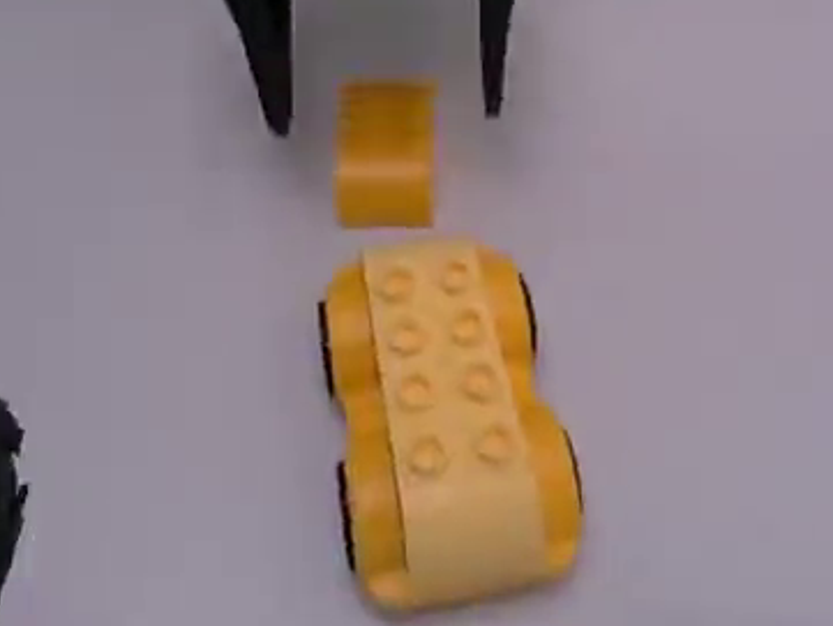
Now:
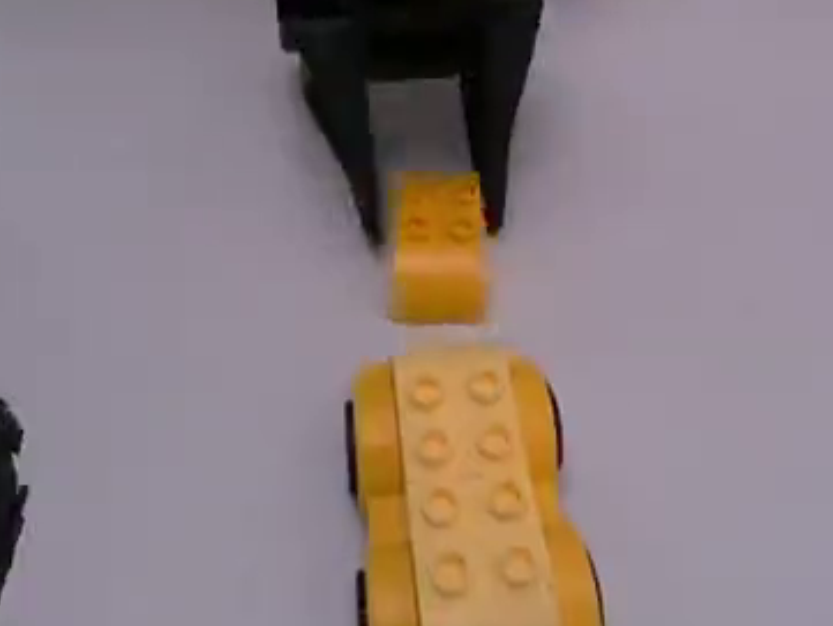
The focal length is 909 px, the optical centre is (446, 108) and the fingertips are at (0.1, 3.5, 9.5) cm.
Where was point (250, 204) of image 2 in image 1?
[209, 124]
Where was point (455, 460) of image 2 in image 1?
[429, 347]
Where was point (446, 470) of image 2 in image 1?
[420, 357]
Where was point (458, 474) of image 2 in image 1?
[431, 360]
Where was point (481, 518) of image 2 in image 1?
[456, 400]
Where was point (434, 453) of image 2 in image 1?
[407, 342]
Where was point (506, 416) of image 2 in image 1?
[477, 302]
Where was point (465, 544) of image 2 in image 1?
[441, 426]
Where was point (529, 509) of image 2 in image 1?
[503, 389]
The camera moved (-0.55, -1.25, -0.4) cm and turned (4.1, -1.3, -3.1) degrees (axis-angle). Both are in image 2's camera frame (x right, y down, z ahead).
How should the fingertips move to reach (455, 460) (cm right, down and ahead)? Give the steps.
Match in image 1: (429, 347)
Lens distortion: small
Corrected for the turn = (429, 347) rotated by (-4.1, 1.3, 3.1) degrees = (435, 417)
Parallax in y = 417 - 460 = -43 px
Pixels from centre = 417 - 108 = 309 px
Depth = (focal length × move down - pixels from centre × move ahead) / parallax = (909 × (-1.25) - 309 × (-0.4)) / (-43) = (-1136.25 - (-123.6)) / (-43) = -1012.65 / (-43) = 23.6 cm
Right of the camera = (x - centre x) × depth / focal length = (455 - 446) × 23.6 / 909 = 0.2 cm
Down from the camera = (y - centre y) × depth / focal length = (460 - 108) × 23.6 / 909 = 9.1 cm
From the fingertips = (right, down, depth) - fingertips = (0.2, 9.1, 23.6) - (0.1, 3.5, 9.5) = (0.1, 5.6, 14.1) cm
Would closing now pinch that exact spot? no
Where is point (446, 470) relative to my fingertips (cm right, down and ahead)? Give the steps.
Match in image 1: (420, 357)
Lens distortion: small
Corrected for the turn = (420, 357) rotated by (-4.1, 1.3, 3.1) degrees = (425, 427)
Parallax in y = 427 - 470 = -43 px
Pixels from centre = 427 - 108 = 319 px
Depth = (focal length × move down - pixels from centre × move ahead) / parallax = (909 × (-1.25) - 319 × (-0.4)) / (-43) = (-1136.25 - (-127.6)) / (-43) = -1008.65 / (-43) = 23.5 cm
Right of the camera = (x - centre x) × depth / focal length = (446 - 446) × 23.5 / 909 = 0.0 cm
Down from the camera = (y - centre y) × depth / focal length = (470 - 108) × 23.5 / 909 = 9.4 cm
From the fingertips = (right, down, depth) - fingertips = (0.0, 9.4, 23.5) - (0.1, 3.5, 9.5) = (-0.1, 5.9, 14.0) cm
Would closing now pinch that exact spot? no
